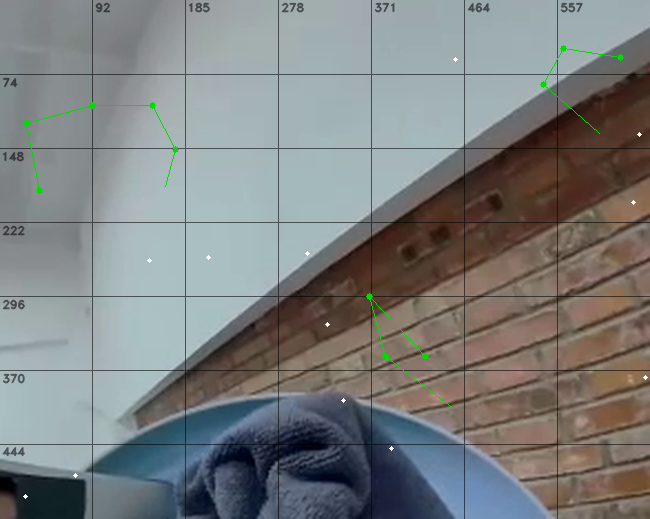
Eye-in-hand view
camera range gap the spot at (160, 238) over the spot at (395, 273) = 0.6m
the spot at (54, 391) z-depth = 2.1m
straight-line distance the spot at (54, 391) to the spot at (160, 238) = 2.0m
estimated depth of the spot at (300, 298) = 1.0m
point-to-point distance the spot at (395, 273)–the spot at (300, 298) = 0.3m
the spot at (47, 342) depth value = 2.2m
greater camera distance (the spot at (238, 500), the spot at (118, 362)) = The spot at (118, 362)
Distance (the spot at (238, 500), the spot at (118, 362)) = 2.4m
